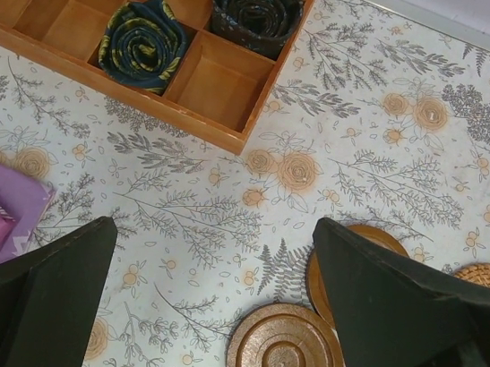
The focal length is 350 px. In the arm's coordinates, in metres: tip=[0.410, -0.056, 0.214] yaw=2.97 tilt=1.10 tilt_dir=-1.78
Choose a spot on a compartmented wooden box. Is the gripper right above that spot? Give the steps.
Compartmented wooden box: at (36, 9)
Going straight down, the gripper lands at: (202, 246)
Offset right in the image ≈ -0.179 m
Offset up in the image ≈ 0.242 m
Image right, in the arm's axes = (cos(yaw), sin(yaw)) = (cos(2.97), sin(2.97)) = (-0.985, 0.171)
Image up, in the arm's axes = (-sin(yaw), cos(yaw)) = (-0.171, -0.985)
Move = offset right × image right + offset up × image up = -0.179 × (-0.985, 0.171) + 0.242 × (-0.171, -0.985) = (0.135, -0.269) m
Goal = tip + move = (0.410, -0.056) + (0.135, -0.269) = (0.545, -0.325) m
Distance to move = √(0.135² + (-0.269)²) = 0.301 m
Lined up (within 0.02 m)? 0.301 ≥ 0.02, so no
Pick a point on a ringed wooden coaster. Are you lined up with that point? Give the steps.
Ringed wooden coaster: at (283, 347)
Going straight down, the gripper lands at: (202, 246)
Offset right in the image ≈ 0.077 m
Offset up in the image ≈ -0.095 m
Image right, in the arm's axes = (cos(yaw), sin(yaw)) = (cos(2.97), sin(2.97)) = (-0.985, 0.171)
Image up, in the arm's axes = (-sin(yaw), cos(yaw)) = (-0.171, -0.985)
Move = offset right × image right + offset up × image up = 0.077 × (-0.985, 0.171) + (-0.095) × (-0.171, -0.985) = (-0.060, 0.107) m
Goal = tip + move = (0.410, -0.056) + (-0.060, 0.107) = (0.350, 0.051) m
Distance to move = √((-0.060)² + 0.107²) = 0.123 m
Lined up (within 0.02 m)? 0.123 ≥ 0.02, so no
